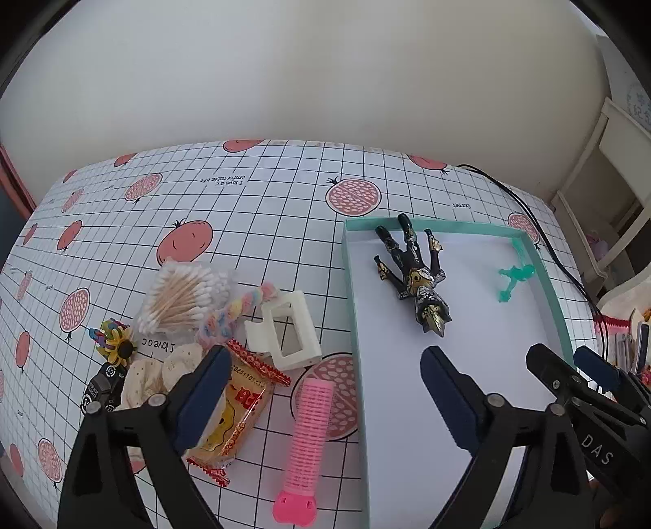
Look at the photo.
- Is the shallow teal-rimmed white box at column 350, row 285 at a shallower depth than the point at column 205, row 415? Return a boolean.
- false
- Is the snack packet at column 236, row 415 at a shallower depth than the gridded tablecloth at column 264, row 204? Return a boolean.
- true
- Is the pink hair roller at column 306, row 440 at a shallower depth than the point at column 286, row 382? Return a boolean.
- true
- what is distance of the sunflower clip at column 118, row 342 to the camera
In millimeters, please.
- 153 mm
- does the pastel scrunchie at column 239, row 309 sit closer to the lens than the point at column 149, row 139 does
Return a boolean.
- true
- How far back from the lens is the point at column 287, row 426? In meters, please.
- 0.160 m
